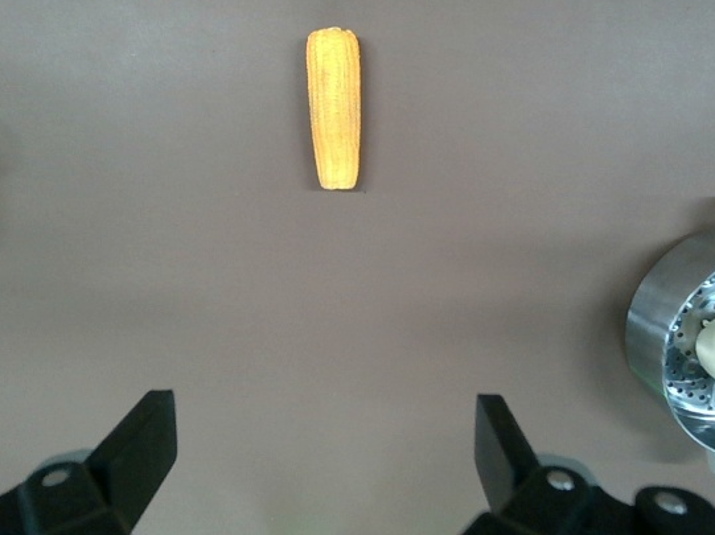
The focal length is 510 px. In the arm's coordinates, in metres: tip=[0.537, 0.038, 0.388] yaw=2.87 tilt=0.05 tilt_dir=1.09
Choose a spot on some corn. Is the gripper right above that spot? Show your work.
Corn: at (335, 108)
Spot straight below the gripper: (354, 214)
Error right in the picture ≈ -0.016 m
Error up in the picture ≈ 0.109 m
Picture right, in the arm's axes = (cos(yaw), sin(yaw)) = (cos(2.87), sin(2.87)) = (-0.963, 0.268)
Picture up, in the arm's axes = (-sin(yaw), cos(yaw)) = (-0.268, -0.963)
Move = error right * picture right + error up * picture up = -0.016 * (-0.963, 0.268) + 0.109 * (-0.268, -0.963) = (-0.014, -0.109) m
New position = tip + move = (0.537, 0.038) + (-0.014, -0.109) = (0.523, -0.071) m
Length of the move = sqrt((-0.014)^2 + (-0.109)^2) = 0.110 m
Lined up (within 0.02 m)? 0.110 >= 0.02, so no
